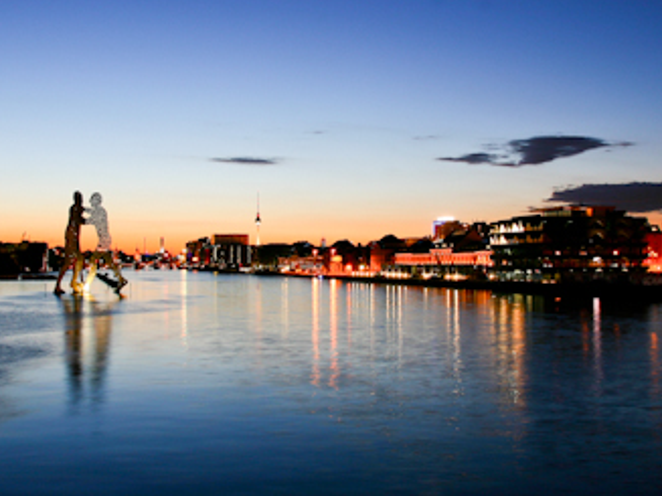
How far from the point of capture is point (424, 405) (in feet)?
84.6

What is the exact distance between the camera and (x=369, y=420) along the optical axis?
23.2 meters

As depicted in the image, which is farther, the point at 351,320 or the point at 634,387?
the point at 351,320

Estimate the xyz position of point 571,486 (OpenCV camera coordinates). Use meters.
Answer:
(4.49, 4.46, 16.20)

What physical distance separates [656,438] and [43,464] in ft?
45.9

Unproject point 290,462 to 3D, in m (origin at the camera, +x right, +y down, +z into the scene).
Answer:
(-0.84, 4.46, 18.09)

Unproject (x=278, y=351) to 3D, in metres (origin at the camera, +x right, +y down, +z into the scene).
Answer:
(-2.64, 5.19, 43.65)

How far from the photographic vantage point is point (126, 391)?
28.5 m

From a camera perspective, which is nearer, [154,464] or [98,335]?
[154,464]

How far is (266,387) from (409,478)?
13671 millimetres

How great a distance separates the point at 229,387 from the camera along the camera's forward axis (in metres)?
29.7

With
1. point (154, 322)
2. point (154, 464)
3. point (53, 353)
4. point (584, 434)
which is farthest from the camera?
point (154, 322)

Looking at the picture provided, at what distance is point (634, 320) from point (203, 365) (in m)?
45.2

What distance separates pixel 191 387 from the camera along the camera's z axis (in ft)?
97.4

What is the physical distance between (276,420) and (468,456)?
636cm

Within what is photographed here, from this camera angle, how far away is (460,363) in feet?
125

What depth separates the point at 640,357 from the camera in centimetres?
4089

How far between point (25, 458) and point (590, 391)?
18.6m

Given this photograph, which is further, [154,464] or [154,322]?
[154,322]

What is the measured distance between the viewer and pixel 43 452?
18.9 meters

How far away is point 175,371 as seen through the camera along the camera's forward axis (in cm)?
3439

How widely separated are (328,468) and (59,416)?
9502 millimetres

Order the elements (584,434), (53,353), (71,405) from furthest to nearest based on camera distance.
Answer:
(53,353), (71,405), (584,434)
